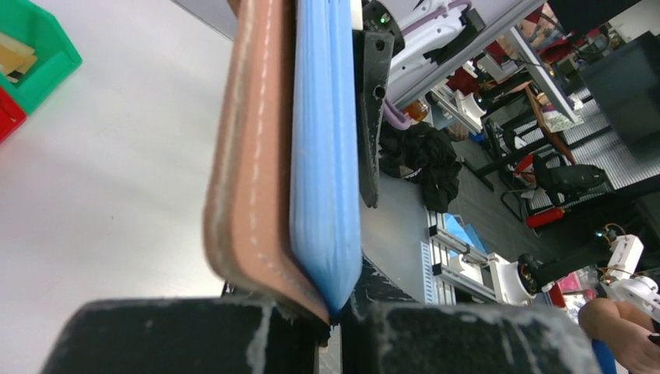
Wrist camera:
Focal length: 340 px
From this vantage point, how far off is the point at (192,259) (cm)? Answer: 48.4 centimetres
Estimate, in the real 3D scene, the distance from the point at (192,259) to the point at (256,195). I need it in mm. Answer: 474 millimetres
